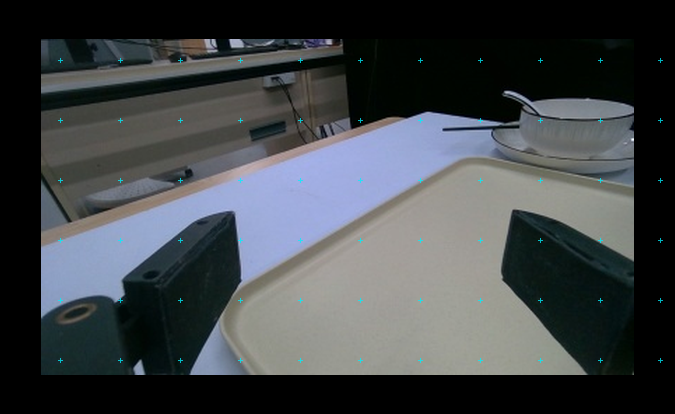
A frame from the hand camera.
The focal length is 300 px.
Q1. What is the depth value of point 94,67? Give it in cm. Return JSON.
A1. {"result_cm": 137.3}

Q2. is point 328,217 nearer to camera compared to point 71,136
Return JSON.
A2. {"result": true}

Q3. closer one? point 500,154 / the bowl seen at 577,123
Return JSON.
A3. {"result": "bowl seen at 577,123"}

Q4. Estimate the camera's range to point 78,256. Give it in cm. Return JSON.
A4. {"result_cm": 29.4}

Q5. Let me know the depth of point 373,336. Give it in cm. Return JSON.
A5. {"result_cm": 18.9}

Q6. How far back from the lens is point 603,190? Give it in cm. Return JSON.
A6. {"result_cm": 31.7}

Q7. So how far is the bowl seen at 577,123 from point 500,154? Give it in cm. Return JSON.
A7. {"result_cm": 11.6}

